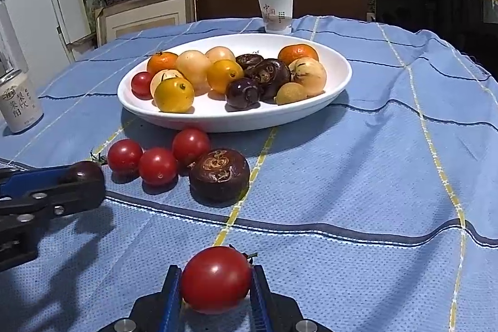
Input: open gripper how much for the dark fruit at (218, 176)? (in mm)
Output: Probably around 40 millimeters.
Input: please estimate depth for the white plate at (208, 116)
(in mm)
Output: 201 millimeters from the camera.
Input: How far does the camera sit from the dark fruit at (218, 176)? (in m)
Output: 0.182 meters from the camera.
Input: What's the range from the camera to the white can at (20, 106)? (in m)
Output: The white can at (20, 106) sits about 0.335 meters away.
